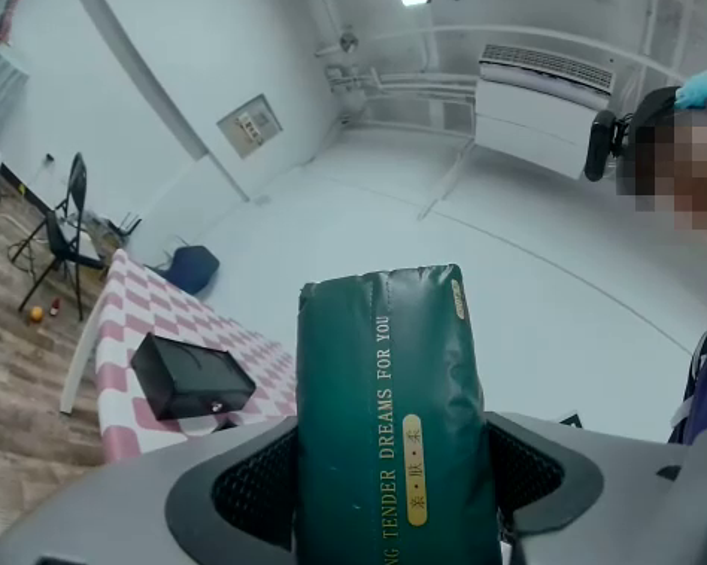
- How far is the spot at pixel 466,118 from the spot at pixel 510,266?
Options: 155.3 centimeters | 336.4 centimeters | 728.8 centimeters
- 155.3 centimeters
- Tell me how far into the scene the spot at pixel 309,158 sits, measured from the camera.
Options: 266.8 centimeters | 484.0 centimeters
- 266.8 centimeters
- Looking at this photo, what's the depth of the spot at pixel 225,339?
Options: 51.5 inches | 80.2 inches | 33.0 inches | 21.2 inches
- 33.0 inches
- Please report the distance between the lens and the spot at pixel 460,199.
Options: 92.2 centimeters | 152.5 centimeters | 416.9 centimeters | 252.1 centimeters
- 152.5 centimeters
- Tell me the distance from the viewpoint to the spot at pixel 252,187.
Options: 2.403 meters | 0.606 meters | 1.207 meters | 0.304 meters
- 2.403 meters
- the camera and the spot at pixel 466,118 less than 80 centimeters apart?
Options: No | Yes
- No
